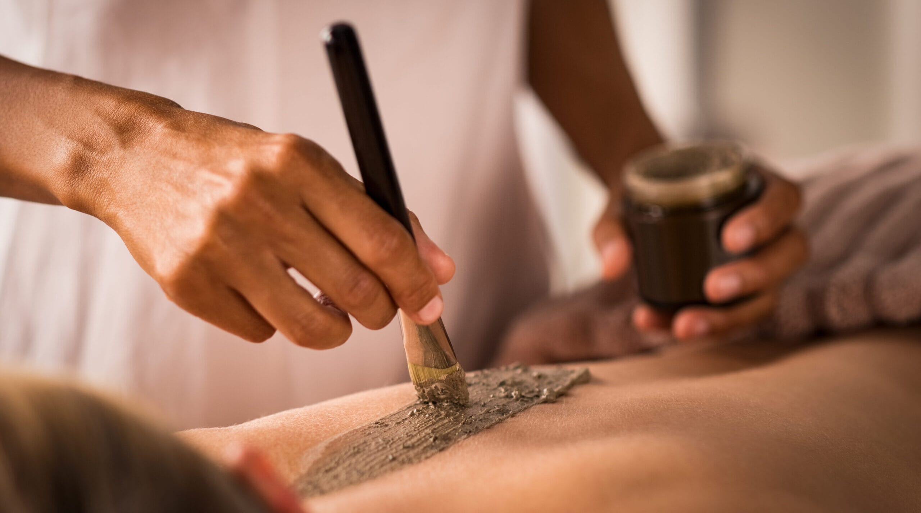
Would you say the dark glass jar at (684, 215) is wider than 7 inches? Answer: No
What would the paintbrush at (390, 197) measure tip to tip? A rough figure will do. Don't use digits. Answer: Six inches
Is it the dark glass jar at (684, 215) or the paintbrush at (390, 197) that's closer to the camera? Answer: The paintbrush
